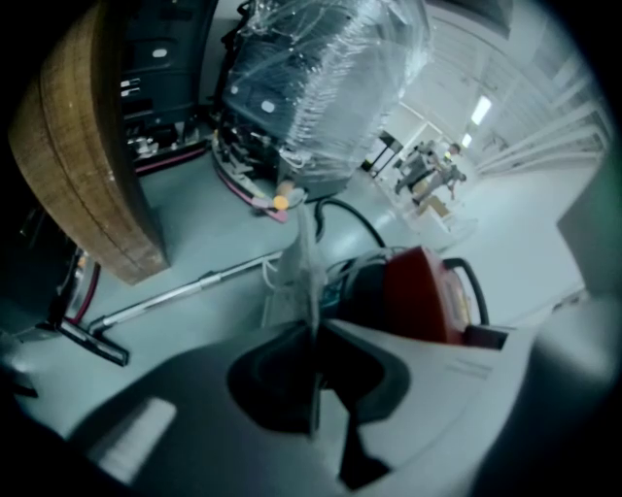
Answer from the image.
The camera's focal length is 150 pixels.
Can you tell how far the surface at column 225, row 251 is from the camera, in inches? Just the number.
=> 18.1
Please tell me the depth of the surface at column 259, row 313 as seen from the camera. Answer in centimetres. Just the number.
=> 41.0
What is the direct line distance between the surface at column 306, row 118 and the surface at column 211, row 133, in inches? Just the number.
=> 26.0
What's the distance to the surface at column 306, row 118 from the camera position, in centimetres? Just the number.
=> 35.5
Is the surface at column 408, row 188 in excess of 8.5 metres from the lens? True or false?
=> false
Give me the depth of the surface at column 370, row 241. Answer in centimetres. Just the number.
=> 89.3
